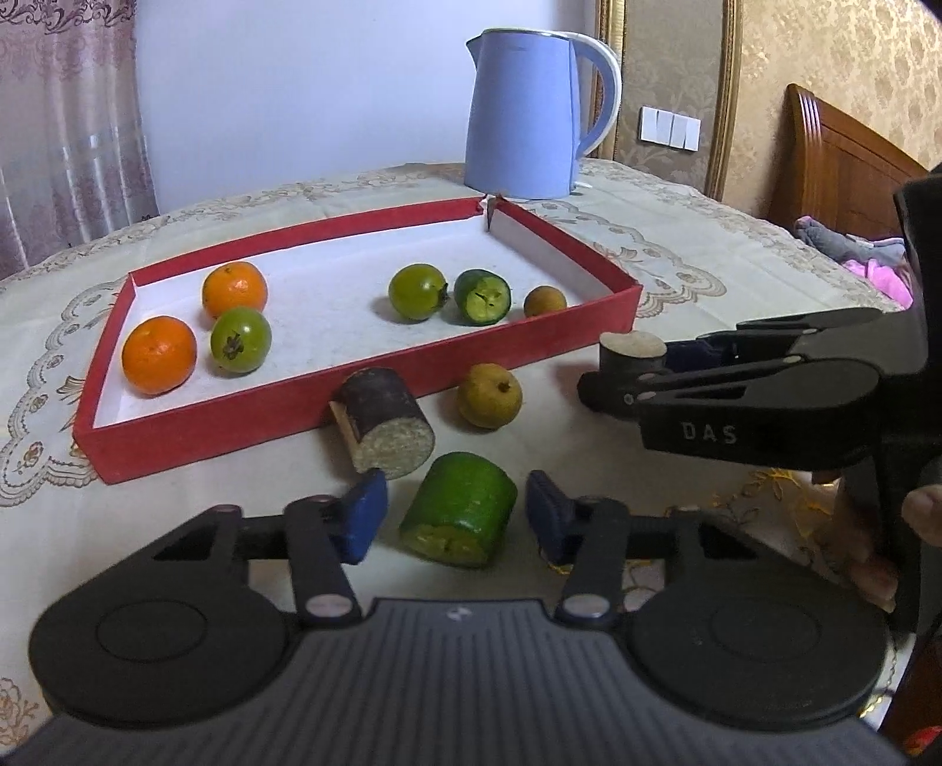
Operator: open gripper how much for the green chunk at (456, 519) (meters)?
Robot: 0.031m
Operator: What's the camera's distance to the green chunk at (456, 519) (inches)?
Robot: 5.1in
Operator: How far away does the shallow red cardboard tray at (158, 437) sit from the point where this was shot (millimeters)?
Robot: 152mm
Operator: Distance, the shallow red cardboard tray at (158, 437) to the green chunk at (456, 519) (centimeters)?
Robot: 12.9cm
